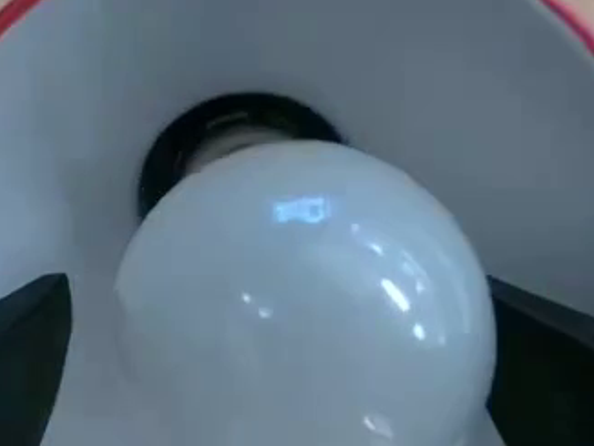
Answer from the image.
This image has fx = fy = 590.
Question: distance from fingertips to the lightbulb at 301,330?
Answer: About 2.5 cm.

